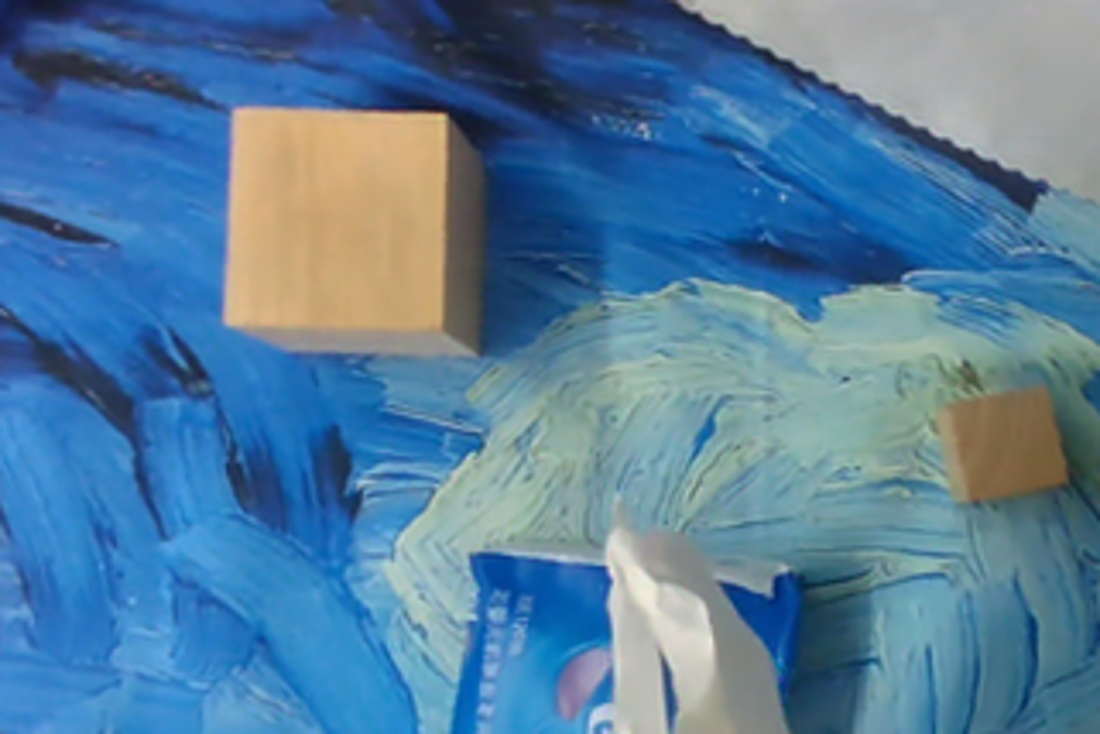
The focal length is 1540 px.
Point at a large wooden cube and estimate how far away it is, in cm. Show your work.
Location: (354, 183)
Opposite edges: (231, 231), (481, 231)
Size in pixels = 481 - 231 = 250 px
Real size ≈ 6.7 cm
Depth = focal length · real size / size in pixels = 1540 · 6.7 / 250 = 41.3 cm
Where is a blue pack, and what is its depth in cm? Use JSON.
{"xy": [529, 721], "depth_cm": 40.6}
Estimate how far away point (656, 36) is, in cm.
47.0
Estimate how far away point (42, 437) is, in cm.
45.6
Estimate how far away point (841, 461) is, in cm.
45.9
